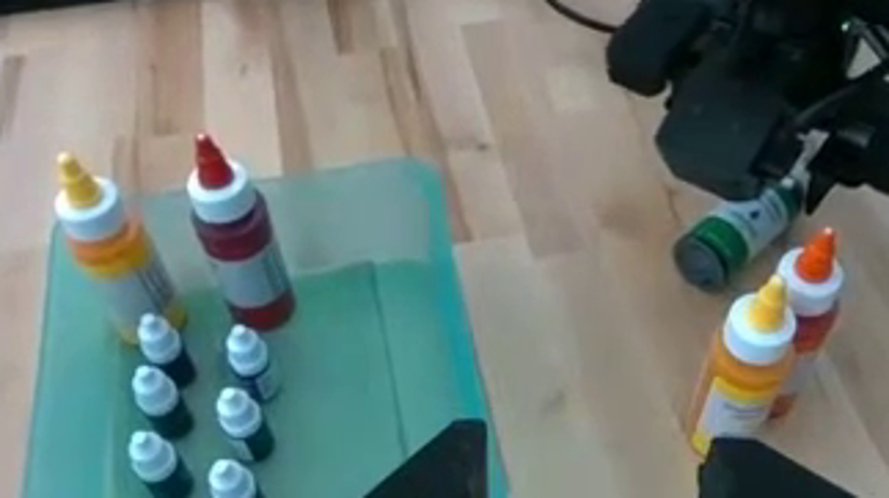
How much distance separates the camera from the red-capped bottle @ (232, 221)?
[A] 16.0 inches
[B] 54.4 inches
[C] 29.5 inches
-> A
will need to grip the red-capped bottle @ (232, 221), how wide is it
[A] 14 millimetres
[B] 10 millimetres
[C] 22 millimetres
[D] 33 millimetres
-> D
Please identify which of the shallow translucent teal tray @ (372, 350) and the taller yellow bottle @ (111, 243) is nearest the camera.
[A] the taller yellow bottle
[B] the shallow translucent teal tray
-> A
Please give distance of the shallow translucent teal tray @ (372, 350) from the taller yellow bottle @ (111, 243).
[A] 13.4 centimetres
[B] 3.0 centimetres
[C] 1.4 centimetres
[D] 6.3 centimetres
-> A
